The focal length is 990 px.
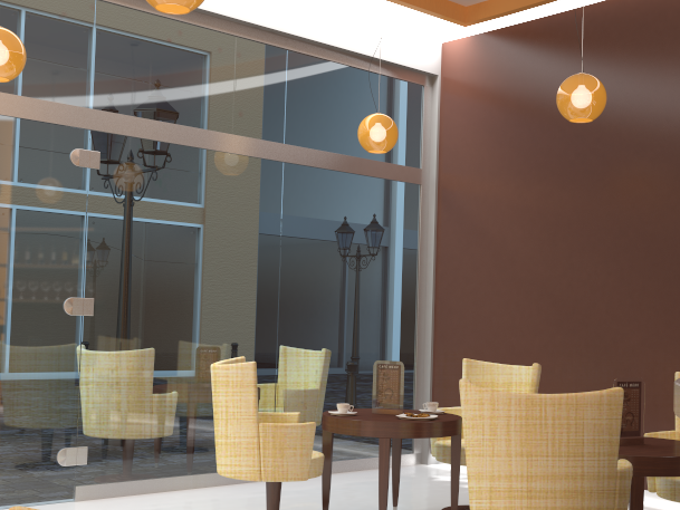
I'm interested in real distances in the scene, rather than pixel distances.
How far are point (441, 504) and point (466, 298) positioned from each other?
2.24 meters

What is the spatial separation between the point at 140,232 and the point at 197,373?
112 centimetres

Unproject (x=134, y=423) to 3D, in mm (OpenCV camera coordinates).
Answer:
(-1431, 1178, 6965)

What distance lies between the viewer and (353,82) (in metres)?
8.40

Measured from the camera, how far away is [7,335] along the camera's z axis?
641 cm

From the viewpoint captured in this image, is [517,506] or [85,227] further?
[85,227]

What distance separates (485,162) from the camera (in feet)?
27.8

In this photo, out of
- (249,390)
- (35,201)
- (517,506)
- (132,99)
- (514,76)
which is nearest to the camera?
(517,506)

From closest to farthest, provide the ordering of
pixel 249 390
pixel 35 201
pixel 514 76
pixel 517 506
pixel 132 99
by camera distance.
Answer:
pixel 517 506 → pixel 249 390 → pixel 35 201 → pixel 132 99 → pixel 514 76

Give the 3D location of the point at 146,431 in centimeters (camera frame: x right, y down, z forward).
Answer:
(-136, 124, 702)

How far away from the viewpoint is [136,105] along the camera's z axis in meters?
7.06

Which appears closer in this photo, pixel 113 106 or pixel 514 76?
pixel 113 106

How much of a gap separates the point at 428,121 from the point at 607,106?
1.90 meters

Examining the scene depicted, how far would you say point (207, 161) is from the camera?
7.42 metres

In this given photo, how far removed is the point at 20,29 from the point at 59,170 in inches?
36.4

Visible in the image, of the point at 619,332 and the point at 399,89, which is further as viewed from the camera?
the point at 399,89

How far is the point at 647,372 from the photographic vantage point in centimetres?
708

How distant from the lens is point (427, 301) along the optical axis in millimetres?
8861

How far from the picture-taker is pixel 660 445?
4.86 meters

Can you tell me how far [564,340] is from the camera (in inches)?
303

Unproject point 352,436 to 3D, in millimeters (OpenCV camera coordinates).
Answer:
(104, 1525, 8266)

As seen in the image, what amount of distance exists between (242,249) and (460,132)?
7.78 ft

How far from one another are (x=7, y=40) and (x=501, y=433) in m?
3.33
